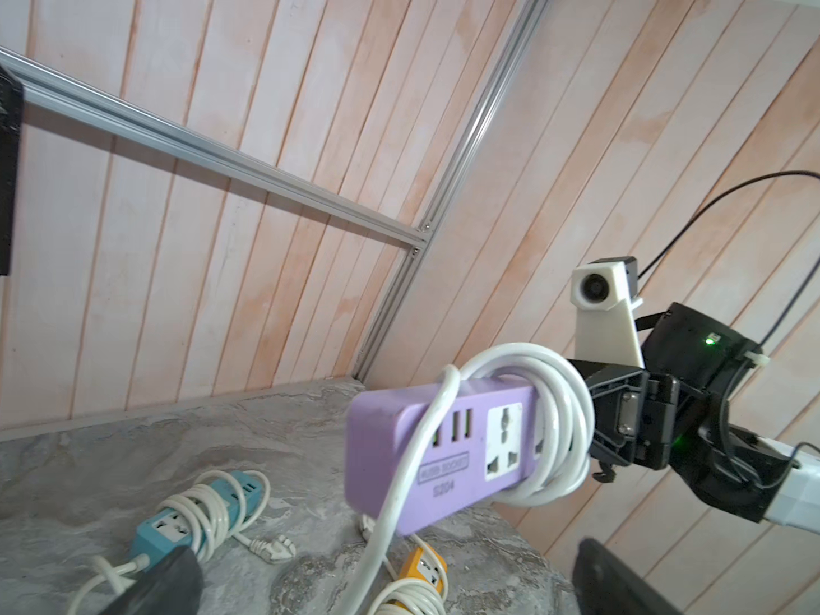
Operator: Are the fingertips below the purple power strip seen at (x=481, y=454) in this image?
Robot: Yes.
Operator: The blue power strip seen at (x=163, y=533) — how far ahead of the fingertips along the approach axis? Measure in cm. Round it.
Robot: About 19 centimetres, forward only.
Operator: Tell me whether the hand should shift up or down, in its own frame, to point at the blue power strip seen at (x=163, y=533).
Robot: Shift down.
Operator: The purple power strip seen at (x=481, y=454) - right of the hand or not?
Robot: yes
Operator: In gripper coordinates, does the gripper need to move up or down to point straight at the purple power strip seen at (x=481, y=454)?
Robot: It's down.
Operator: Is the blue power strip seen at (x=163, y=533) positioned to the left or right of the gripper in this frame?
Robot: I'm going with left.
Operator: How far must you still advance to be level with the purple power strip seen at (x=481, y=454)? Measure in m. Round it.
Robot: 0.07 metres ahead.
